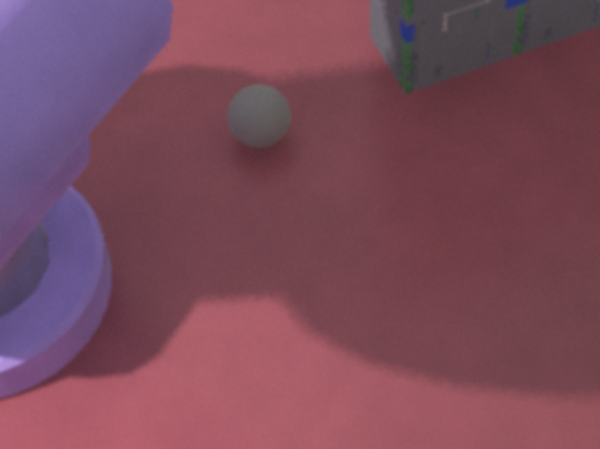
Input: Report the depth value at the spot at pixel (56, 291).
Options: 49 cm | 69 cm
Output: 69 cm
Input: What's the camera's distance to the ball located at (258, 116)?
Options: 263 cm | 40 cm | 141 cm | 75 cm
Output: 75 cm
Input: What is the range offset of the spot at pixel (249, 65) behind the spot at pixel (57, 269)?
Options: 13 cm | 33 cm | 20 cm
Output: 13 cm
Input: Tell me the distance from the viewpoint to the spot at pixel (291, 195).
Options: 236 cm | 76 cm | 134 cm
Output: 76 cm
Input: does the camera sit more than 40 cm from the spot at pixel (437, 70)
Options: Yes | No
Output: Yes
Input: What's the z-distance of the spot at pixel (59, 359) from the camera?
Options: 69 cm | 39 cm
Output: 69 cm
